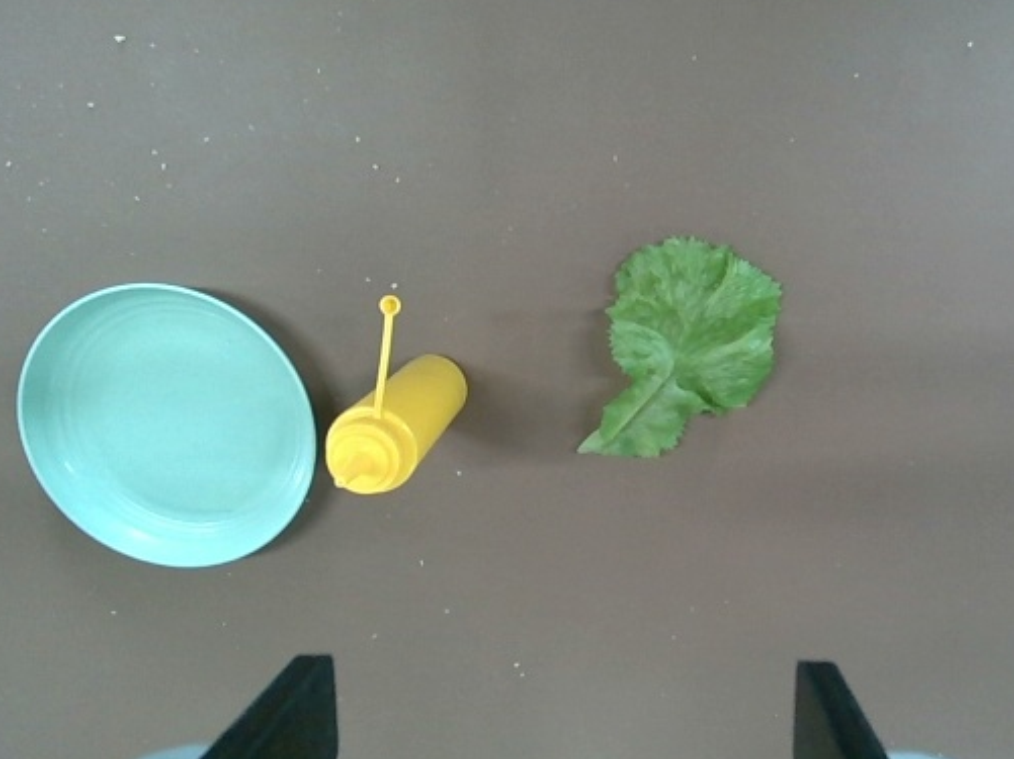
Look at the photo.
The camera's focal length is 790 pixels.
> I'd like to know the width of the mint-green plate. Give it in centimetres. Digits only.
19.6
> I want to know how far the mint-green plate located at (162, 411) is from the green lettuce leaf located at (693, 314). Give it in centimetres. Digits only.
37.1
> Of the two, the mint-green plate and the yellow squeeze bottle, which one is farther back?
mint-green plate
